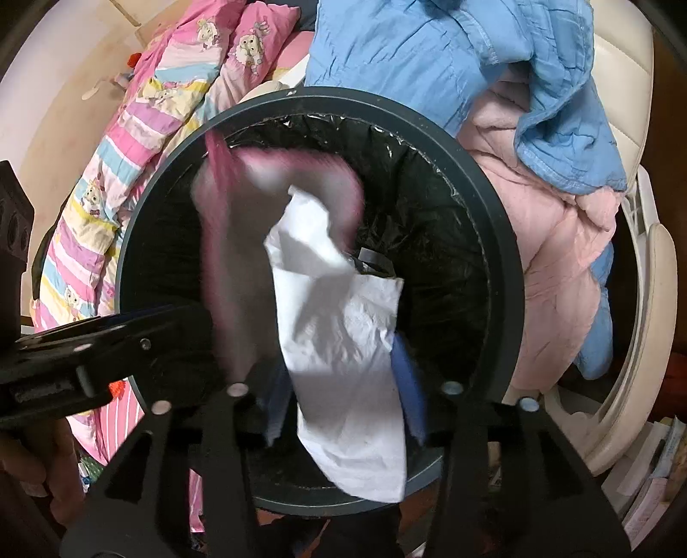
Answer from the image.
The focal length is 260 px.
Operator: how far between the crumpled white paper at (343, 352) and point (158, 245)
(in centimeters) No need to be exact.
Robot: 18 centimeters
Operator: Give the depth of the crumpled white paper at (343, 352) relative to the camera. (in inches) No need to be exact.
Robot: 4 inches
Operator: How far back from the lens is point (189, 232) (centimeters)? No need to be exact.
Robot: 20 centimeters
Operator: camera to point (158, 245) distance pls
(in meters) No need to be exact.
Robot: 0.18 meters
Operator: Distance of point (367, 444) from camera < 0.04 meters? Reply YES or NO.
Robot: NO
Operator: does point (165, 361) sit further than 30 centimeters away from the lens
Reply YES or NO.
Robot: NO
